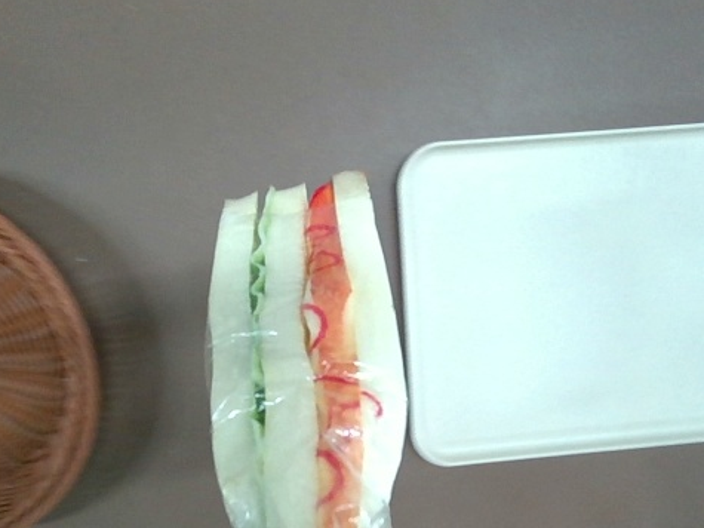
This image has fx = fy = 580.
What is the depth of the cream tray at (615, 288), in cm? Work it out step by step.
True size ≈ 26.8 cm
Opposite edges: (605, 131), (629, 447)
Size in pixels = √((629 − 605)² + (447 − 131)²) = 317 px
Depth = focal length × true size ÷ size in pixels = 580 × 26.8 ÷ 317 = 49.0 cm
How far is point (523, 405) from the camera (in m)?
0.492
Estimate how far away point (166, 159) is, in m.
0.436
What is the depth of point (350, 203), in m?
0.169
